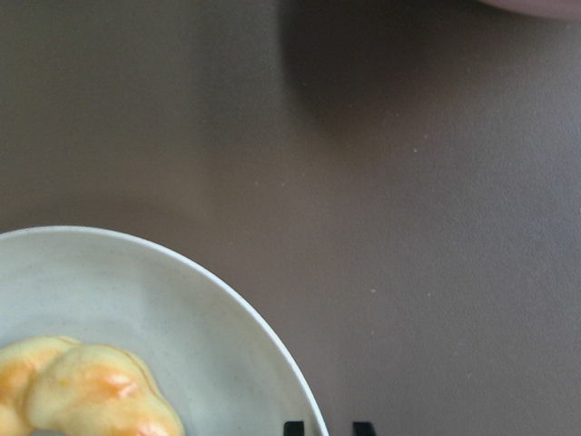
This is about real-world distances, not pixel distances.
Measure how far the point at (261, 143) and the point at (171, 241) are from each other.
Approximately 55 mm
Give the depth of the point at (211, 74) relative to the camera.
Approximately 175 mm
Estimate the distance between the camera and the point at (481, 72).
Approximately 163 mm
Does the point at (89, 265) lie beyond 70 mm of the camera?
Yes
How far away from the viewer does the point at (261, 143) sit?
Approximately 171 mm
